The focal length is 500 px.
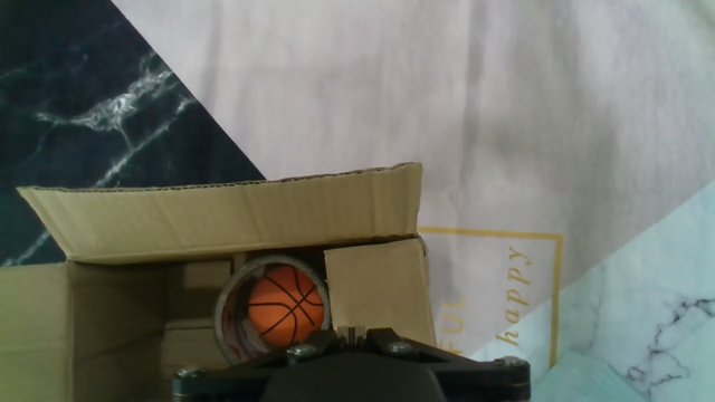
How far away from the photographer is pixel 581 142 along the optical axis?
1.403 feet

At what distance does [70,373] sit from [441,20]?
37.6 centimetres

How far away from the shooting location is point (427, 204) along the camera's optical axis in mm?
425

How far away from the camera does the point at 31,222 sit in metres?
0.432

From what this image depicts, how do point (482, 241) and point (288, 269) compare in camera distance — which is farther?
point (482, 241)

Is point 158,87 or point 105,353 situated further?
point 158,87

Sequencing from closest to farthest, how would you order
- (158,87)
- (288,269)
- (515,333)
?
(288,269)
(515,333)
(158,87)

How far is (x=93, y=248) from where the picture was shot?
0.269 meters

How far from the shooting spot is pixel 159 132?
43.7 centimetres

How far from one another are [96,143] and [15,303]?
0.659 ft

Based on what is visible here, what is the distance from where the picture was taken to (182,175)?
0.433 m

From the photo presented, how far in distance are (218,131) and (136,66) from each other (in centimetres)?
9.3

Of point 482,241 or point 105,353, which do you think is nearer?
point 105,353

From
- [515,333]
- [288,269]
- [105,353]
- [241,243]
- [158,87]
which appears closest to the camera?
[241,243]

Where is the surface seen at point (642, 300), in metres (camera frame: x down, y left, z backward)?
(0.085, -0.230, -0.414)

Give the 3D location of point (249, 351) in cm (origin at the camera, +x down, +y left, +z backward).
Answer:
(11.5, 8.3, -37.7)

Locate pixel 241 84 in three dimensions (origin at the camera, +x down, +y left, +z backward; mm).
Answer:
(-98, 104, -440)

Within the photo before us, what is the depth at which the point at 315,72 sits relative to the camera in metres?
0.440

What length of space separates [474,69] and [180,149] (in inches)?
10.32

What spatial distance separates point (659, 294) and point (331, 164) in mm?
291

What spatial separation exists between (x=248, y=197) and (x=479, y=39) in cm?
28.1

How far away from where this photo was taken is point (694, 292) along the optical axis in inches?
16.32

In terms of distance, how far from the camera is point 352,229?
0.888ft
